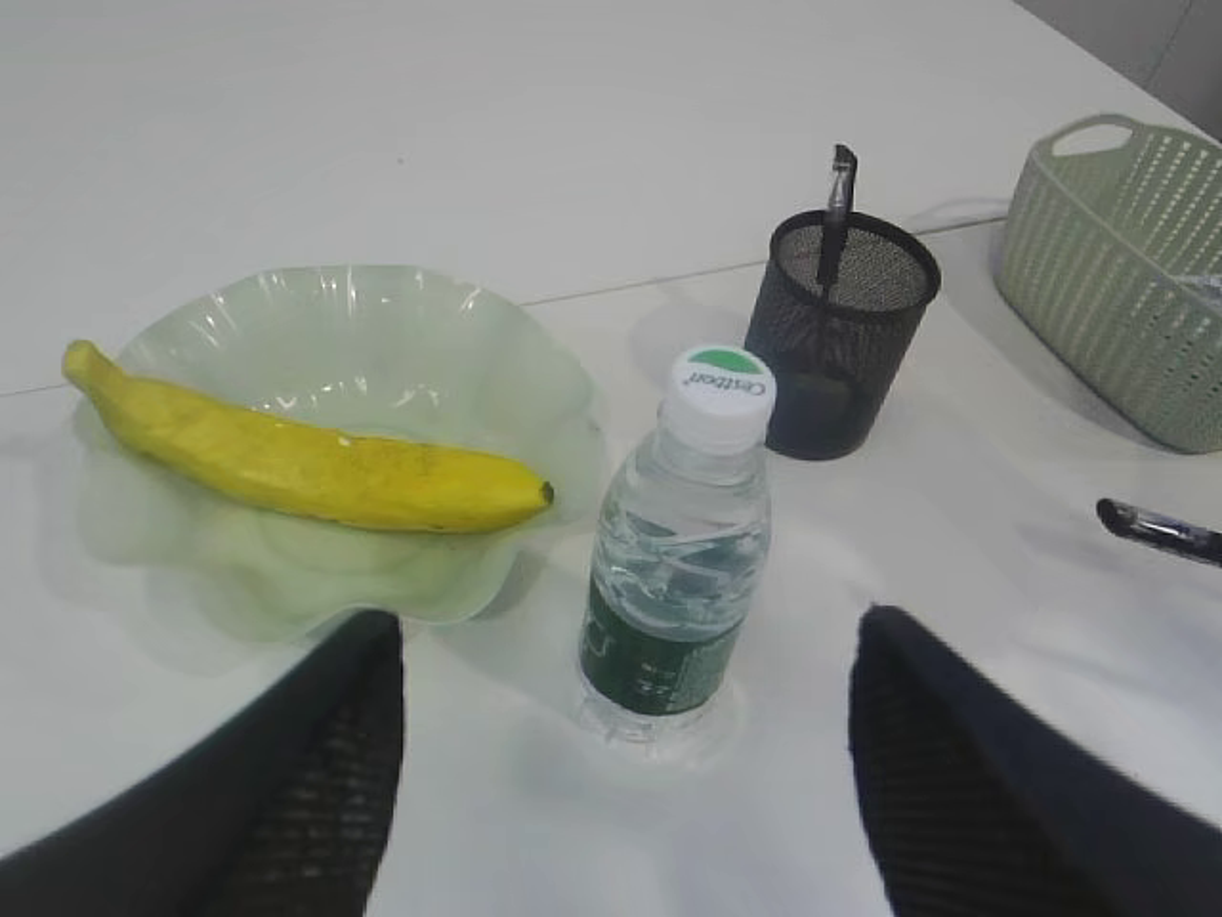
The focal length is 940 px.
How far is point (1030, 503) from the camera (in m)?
0.506
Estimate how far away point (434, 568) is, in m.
0.421
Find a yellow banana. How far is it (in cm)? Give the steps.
Location: (308, 465)
Edge pixels: (91, 402), (522, 521)
Size in the image = √((522 − 91)² + (521 − 402)²) = 447 px
Real size ≈ 17.8 cm
Depth = focal length × real size ÷ size in the image = 940 × 17.8 ÷ 447 = 37.4 cm
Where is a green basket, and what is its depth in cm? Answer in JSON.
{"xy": [1127, 287], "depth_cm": 52.2}
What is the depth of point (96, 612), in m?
0.393
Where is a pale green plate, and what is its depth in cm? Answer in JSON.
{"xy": [365, 316], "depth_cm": 48.6}
